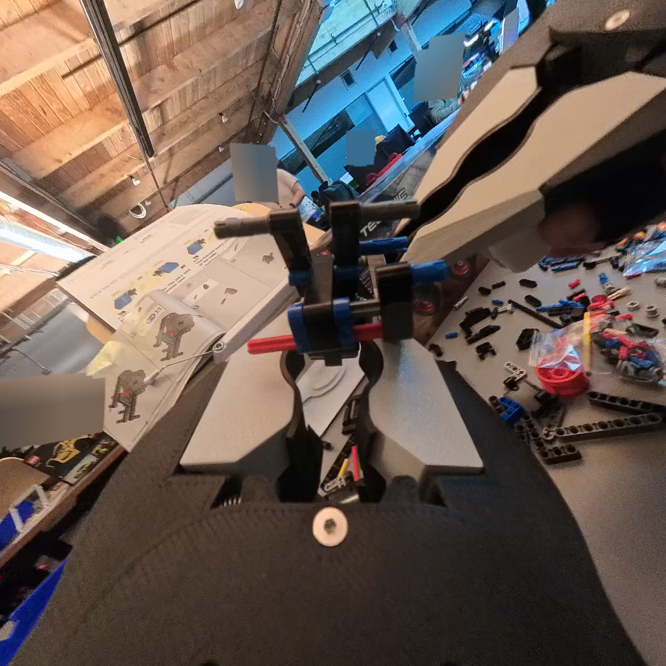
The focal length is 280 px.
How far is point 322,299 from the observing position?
0.249ft

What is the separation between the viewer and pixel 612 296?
0.254 meters

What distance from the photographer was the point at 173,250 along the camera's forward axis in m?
0.456

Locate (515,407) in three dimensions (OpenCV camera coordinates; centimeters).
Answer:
(15.1, 6.1, 23.1)

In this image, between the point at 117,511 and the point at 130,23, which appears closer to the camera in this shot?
the point at 117,511

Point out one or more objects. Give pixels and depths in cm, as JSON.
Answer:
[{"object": "red axle", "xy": [270, 344], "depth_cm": 8.6}, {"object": "half-built lego assembly", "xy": [342, 288], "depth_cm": 9.3}, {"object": "open instruction booklet", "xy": [172, 288], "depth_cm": 41.0}, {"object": "table", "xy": [513, 375], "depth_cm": 25.8}]

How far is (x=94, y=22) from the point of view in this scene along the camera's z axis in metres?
2.189

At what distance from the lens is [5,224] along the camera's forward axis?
2793 mm

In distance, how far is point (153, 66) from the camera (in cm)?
357.6

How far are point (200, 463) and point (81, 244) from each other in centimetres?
630.1

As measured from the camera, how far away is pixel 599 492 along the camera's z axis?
17.0cm

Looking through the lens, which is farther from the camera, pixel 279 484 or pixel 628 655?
pixel 279 484

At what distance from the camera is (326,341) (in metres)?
0.077

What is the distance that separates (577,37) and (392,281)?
131 mm

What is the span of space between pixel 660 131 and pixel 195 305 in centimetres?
41.4

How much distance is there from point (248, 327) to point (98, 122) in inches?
193.52

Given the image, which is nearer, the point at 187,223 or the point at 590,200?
the point at 590,200

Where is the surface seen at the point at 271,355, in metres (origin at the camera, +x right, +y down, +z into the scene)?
(-0.021, 0.008, 0.096)
